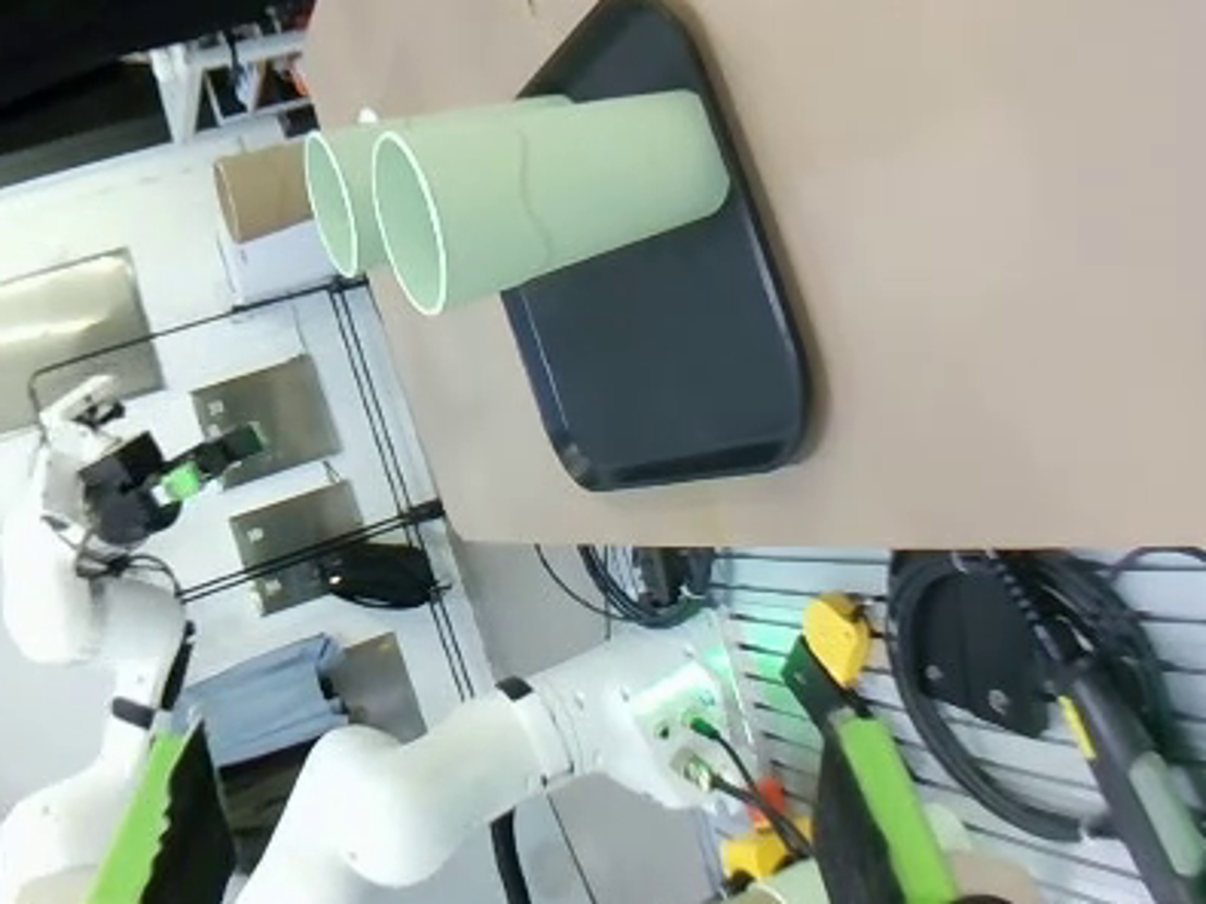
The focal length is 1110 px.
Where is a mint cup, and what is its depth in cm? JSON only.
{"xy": [502, 196], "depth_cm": 47.3}
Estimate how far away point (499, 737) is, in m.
0.992
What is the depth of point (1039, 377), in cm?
38.3
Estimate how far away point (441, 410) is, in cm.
110.7
